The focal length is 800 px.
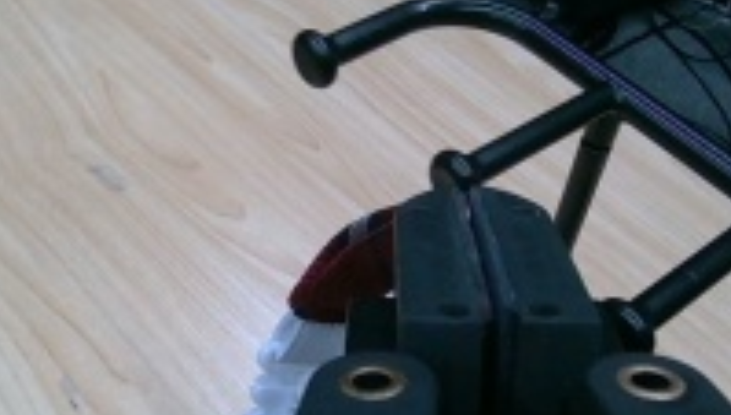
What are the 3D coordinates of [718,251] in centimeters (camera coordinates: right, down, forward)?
(6.6, 0.8, 14.6)

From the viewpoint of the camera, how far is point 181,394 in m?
0.328

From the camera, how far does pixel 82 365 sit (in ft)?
1.097

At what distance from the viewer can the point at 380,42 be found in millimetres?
189

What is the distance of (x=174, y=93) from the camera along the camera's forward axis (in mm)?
462

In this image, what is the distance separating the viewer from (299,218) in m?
0.403

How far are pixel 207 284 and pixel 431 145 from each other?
15.5 cm

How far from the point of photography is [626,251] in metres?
0.408

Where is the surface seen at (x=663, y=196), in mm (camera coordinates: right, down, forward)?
(167, -6, 440)

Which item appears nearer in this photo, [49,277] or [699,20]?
[49,277]

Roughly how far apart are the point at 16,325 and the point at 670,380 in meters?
0.327

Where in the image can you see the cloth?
(332, 280)

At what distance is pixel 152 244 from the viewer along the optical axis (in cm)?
38.3

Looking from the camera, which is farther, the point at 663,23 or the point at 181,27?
the point at 663,23

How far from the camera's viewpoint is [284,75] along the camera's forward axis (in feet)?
1.592

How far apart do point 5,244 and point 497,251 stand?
0.336 m

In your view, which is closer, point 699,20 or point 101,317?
point 101,317

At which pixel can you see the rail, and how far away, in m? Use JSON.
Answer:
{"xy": [648, 100], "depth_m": 0.175}

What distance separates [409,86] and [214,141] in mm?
126
